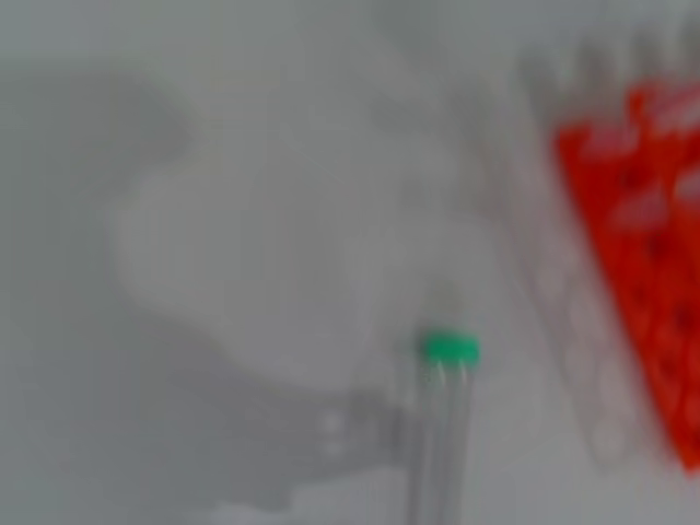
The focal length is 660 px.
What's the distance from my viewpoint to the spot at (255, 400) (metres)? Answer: Approximately 0.207 m
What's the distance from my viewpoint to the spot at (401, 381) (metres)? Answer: Approximately 0.225 m
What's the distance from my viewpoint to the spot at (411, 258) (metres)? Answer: Approximately 0.234 m
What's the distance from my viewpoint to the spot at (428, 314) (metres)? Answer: Approximately 0.232 m
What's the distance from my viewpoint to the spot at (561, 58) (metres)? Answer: Approximately 0.271 m
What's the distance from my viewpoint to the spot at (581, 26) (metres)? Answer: Approximately 0.277 m
